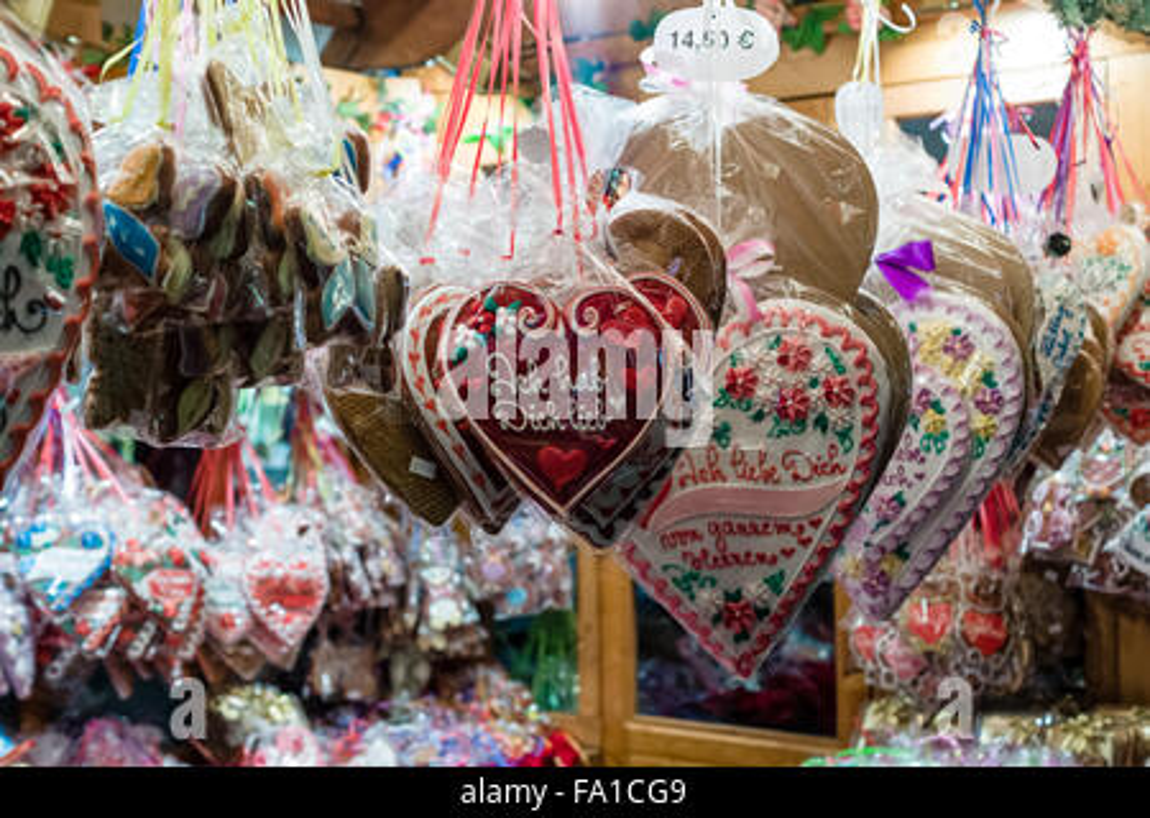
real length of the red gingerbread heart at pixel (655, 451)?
About 0.19 metres.
